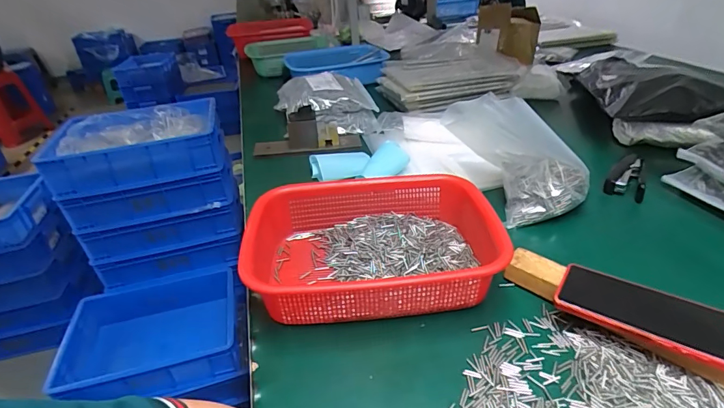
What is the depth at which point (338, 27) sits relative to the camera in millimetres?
1719

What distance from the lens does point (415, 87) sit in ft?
3.054

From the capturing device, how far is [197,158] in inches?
40.95

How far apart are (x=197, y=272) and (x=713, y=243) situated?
1145mm

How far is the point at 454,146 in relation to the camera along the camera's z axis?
78.0 cm

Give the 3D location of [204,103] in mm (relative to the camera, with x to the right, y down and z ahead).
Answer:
(-476, -302, 1243)

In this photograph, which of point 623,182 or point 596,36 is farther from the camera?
point 596,36

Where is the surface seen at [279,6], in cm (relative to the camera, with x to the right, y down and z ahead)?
(-51.8, -124.4, 258.7)

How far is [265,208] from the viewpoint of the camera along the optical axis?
536 millimetres

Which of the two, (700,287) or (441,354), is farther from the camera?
(700,287)

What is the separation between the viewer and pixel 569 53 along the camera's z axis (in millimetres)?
1250

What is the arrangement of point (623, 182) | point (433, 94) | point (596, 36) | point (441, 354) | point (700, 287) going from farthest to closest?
point (596, 36) > point (433, 94) > point (623, 182) > point (700, 287) > point (441, 354)

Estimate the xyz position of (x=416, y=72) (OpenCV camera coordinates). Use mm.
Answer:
(135, -328, 1021)

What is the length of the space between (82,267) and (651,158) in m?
1.624

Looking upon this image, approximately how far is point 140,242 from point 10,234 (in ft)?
1.296

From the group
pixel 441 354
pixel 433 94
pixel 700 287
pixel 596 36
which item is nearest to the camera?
pixel 441 354

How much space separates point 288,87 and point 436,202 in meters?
0.572

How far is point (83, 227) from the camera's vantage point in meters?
1.038

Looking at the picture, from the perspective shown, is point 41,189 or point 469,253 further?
point 41,189

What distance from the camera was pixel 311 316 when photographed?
0.436 m

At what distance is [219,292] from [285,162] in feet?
1.954

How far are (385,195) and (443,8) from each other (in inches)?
63.49

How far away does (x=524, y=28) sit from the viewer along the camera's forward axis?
3.434ft
